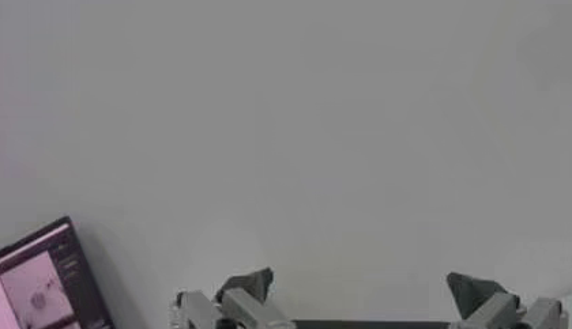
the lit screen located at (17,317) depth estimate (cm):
83
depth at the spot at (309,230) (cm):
71
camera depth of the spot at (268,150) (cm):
71
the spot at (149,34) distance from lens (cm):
73
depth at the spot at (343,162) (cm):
68
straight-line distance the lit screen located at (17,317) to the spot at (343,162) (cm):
63
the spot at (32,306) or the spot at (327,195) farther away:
spot at (32,306)
